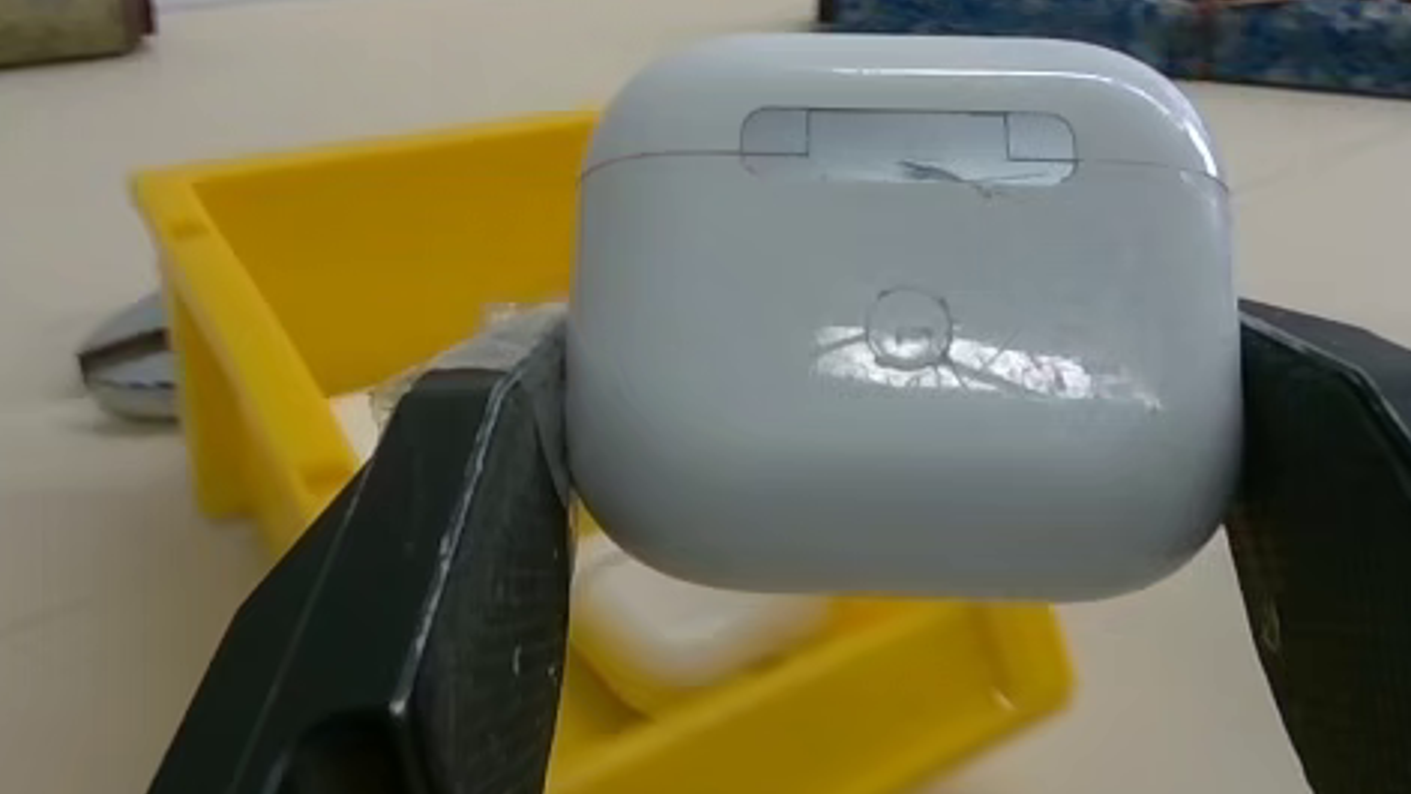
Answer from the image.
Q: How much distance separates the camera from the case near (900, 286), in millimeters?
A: About 91mm.
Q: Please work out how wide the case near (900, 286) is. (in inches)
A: About 2.1in.
